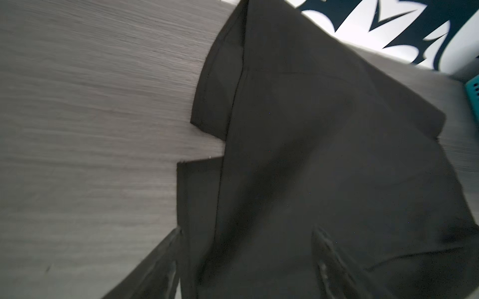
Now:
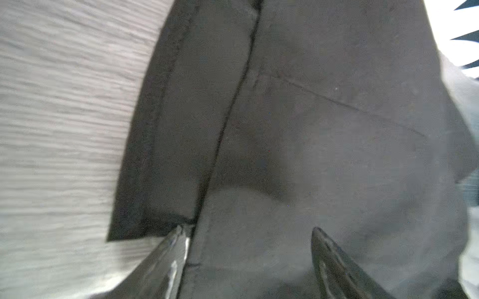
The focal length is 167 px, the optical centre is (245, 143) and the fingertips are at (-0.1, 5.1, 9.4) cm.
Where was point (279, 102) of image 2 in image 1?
[258, 81]
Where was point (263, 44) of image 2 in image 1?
[247, 59]
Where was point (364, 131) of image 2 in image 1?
[302, 82]
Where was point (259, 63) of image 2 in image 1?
[247, 67]
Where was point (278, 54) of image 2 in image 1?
[254, 61]
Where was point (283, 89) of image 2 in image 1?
[259, 74]
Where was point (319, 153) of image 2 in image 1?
[281, 99]
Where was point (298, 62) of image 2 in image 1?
[264, 62]
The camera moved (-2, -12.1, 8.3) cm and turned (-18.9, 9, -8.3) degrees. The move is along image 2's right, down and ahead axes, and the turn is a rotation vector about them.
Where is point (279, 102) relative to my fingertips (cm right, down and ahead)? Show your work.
Match in image 1: (258, 81)
Lens distortion: small, but non-square pixels can throw off triangulation
Depth by eye ≈ 10.4 cm
Right of the camera ≈ 2.1 cm
Down from the camera ≈ -2.4 cm
From the fingertips = (right, down, depth) - fingertips = (2.1, -2.4, 10.4) - (-0.1, 5.1, 9.4) = (2.2, -7.5, 1.0) cm
Would closing now pinch that exact spot? no
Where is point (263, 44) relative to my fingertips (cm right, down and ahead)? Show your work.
Match in image 1: (247, 59)
Lens distortion: small, but non-square pixels can throw off triangulation
Depth by eye ≈ 9.9 cm
Right of the camera ≈ 1.1 cm
Down from the camera ≈ -5.5 cm
From the fingertips = (right, down, depth) - fingertips = (1.1, -5.5, 9.9) - (-0.1, 5.1, 9.4) = (1.2, -10.6, 0.5) cm
Would closing now pinch that exact spot? no
